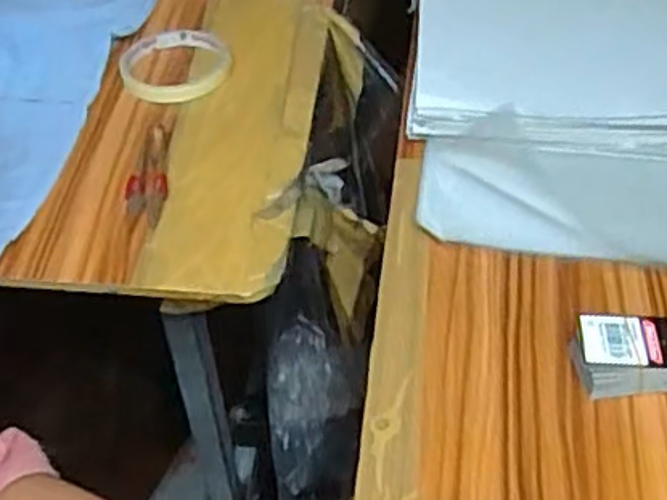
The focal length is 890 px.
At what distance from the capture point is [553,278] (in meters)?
0.550

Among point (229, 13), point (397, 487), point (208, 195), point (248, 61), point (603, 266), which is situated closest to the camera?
point (397, 487)

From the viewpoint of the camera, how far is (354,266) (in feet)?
2.222

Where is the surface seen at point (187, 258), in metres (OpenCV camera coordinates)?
(-0.094, 0.005, 0.573)

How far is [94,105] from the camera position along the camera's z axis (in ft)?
2.281

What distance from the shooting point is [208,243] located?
58.2cm

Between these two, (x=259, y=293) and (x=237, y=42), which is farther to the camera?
(x=237, y=42)

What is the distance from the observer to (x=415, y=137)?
2.142 feet

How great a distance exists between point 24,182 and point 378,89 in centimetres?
31.3

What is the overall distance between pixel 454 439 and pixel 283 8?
0.460 meters

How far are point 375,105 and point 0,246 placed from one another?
0.357 meters

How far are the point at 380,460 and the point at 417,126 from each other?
27.3 centimetres

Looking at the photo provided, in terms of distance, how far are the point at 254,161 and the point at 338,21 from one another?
0.675ft

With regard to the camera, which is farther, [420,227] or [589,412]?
[420,227]

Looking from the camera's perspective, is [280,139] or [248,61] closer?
[280,139]

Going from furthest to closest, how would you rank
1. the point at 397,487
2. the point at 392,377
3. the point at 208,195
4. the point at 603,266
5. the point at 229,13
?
the point at 229,13, the point at 208,195, the point at 603,266, the point at 392,377, the point at 397,487

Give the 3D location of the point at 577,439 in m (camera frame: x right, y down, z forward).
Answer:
(0.133, 0.103, 0.478)

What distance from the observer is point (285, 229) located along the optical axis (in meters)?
0.588

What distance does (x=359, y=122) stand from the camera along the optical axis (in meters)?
0.819

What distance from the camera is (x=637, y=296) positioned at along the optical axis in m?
0.541

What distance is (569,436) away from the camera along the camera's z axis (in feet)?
1.571

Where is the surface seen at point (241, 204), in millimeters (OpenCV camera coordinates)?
(-62, -30, 607)
